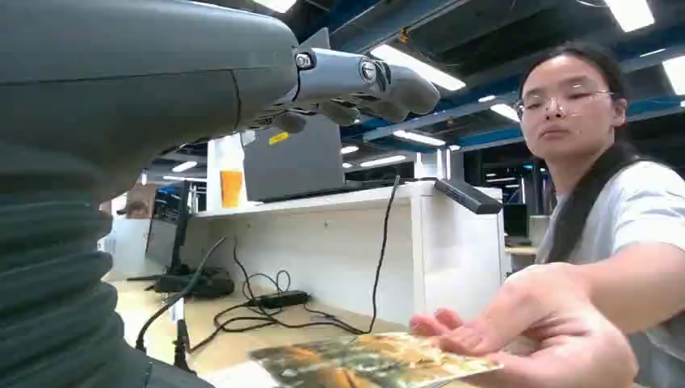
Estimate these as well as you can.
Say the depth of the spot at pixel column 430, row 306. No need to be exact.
40 cm
